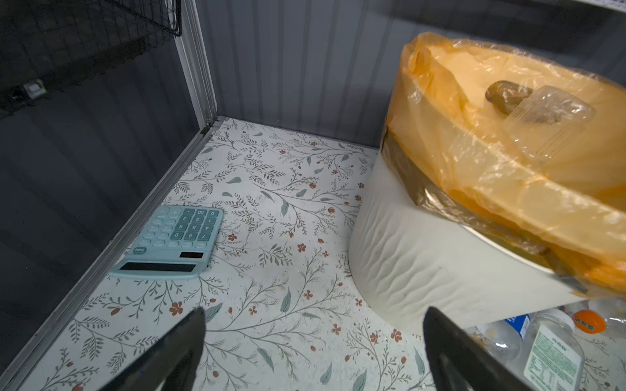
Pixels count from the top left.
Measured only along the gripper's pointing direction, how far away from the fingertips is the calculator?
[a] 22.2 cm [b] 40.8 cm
[a]

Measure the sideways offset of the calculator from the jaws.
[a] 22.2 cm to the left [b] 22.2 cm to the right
[a]

